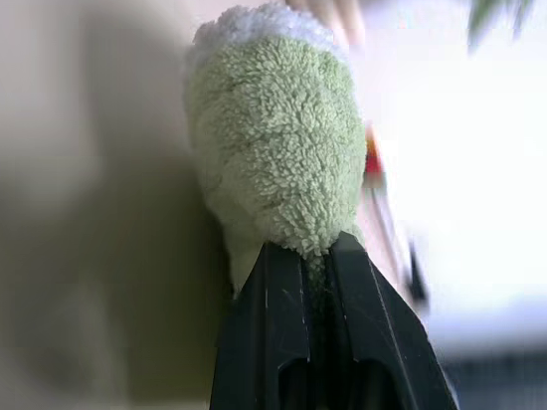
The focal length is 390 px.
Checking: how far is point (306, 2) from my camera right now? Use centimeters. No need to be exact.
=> 47 centimeters
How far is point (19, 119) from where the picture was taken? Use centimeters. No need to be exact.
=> 8 centimeters
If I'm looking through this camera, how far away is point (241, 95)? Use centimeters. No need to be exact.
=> 9 centimeters
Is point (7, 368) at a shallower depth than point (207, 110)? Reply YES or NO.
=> YES
